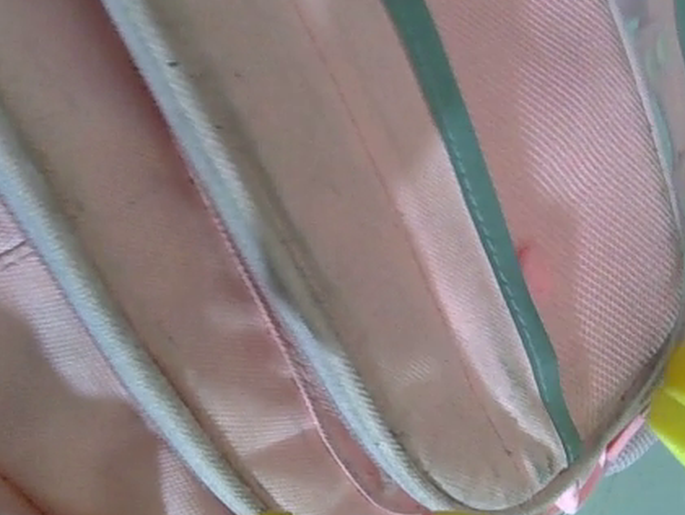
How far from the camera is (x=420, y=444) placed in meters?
0.133

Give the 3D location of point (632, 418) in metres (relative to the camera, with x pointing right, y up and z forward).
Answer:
(0.085, -0.047, 0.182)

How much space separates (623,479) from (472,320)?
1.026ft

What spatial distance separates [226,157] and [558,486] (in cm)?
11.4

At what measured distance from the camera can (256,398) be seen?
5.27 inches

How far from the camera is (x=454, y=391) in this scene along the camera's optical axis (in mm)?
142

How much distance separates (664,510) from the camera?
422 mm

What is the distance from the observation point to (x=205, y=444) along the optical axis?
0.406 ft

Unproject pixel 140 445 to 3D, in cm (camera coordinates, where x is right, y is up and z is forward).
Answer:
(-4.2, -3.9, 13.1)

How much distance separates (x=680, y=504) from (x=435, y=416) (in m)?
0.400

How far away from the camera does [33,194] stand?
0.367ft

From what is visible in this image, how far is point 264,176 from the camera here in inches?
4.71

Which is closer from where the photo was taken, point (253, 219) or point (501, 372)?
point (253, 219)

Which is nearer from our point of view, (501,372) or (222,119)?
(222,119)

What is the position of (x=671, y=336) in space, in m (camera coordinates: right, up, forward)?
(0.100, -0.024, 0.190)

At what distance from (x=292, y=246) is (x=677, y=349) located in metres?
0.127

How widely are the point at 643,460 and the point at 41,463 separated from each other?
39.5cm

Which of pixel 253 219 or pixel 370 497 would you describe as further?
pixel 370 497

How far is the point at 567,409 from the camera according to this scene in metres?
0.161

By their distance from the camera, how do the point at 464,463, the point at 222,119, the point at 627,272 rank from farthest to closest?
the point at 627,272, the point at 464,463, the point at 222,119

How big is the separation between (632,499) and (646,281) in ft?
0.900

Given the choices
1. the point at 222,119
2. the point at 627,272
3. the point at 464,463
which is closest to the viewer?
the point at 222,119

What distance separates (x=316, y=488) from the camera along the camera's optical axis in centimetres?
13.9
